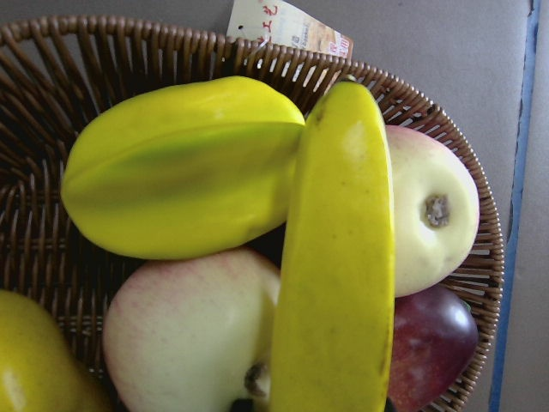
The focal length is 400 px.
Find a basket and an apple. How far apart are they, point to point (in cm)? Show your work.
Basket: at (67, 68), depth ~ 15.8 cm
Apple: at (435, 192), depth ~ 16.2 cm
Gap in the image plane ~ 15.6 cm
Depth gap = 16.2 - 15.8 = 0.4 cm
Total distance = sqrt(gap in the image plane**2 + depth gap**2) = sqrt(15.6**2 + 0.4**2) = 15.6 cm
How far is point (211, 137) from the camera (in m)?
0.135
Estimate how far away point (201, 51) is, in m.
0.164
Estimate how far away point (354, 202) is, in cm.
12.3
